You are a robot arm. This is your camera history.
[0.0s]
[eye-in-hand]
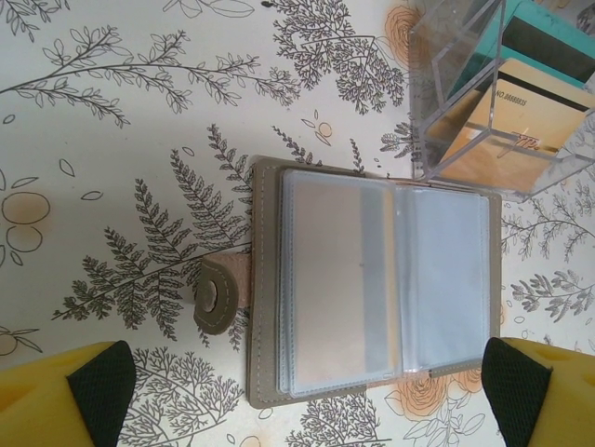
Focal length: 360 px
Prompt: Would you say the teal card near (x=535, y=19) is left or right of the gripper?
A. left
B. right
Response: B. right

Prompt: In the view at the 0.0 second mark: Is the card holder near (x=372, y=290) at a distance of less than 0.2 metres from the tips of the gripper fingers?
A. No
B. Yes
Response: B. Yes

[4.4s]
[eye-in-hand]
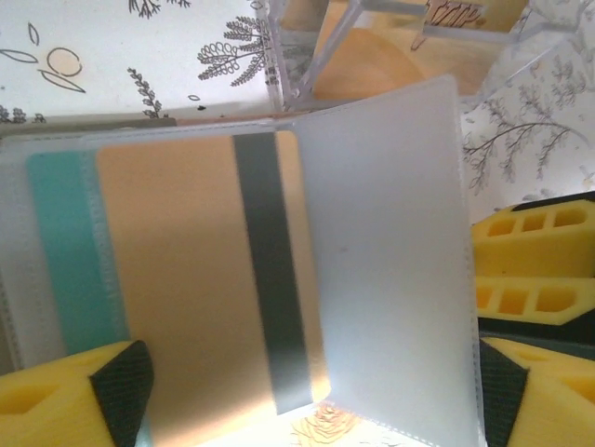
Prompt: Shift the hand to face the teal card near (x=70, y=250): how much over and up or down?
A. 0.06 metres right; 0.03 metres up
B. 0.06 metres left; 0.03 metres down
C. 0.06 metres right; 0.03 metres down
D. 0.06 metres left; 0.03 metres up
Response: D. 0.06 metres left; 0.03 metres up

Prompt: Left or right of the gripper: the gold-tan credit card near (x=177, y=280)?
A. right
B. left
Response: B. left

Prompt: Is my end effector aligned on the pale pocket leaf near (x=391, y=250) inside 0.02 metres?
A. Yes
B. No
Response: B. No

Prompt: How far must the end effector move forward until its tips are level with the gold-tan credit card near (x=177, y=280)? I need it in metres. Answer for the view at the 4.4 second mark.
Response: 0.01 metres

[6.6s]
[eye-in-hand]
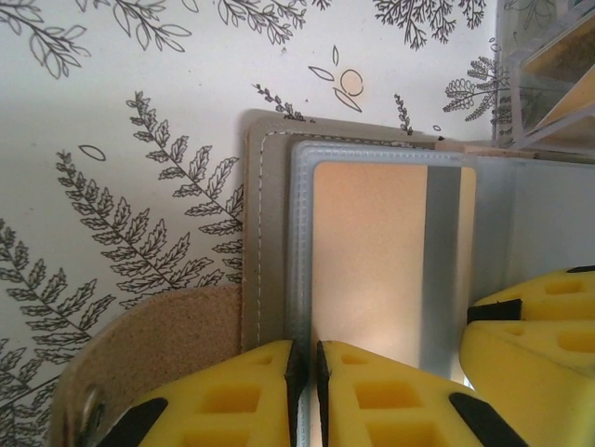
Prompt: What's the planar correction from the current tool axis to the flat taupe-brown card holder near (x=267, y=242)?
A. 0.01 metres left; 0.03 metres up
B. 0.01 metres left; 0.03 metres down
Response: A. 0.01 metres left; 0.03 metres up

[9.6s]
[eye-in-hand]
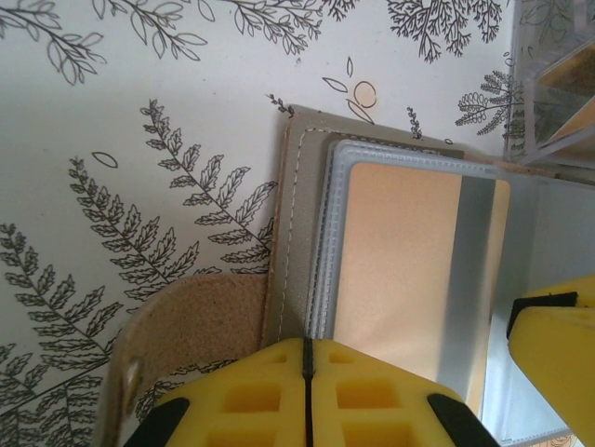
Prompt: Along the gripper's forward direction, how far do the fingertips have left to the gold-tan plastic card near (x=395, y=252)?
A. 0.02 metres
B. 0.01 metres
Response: A. 0.02 metres

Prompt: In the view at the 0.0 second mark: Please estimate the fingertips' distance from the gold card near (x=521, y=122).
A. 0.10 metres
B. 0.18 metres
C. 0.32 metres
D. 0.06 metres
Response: B. 0.18 metres

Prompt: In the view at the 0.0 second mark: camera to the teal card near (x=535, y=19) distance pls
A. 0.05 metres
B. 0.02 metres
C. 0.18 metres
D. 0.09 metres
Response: C. 0.18 metres

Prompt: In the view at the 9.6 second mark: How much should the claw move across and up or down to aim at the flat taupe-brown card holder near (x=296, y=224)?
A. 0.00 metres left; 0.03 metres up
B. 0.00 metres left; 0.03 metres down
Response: A. 0.00 metres left; 0.03 metres up

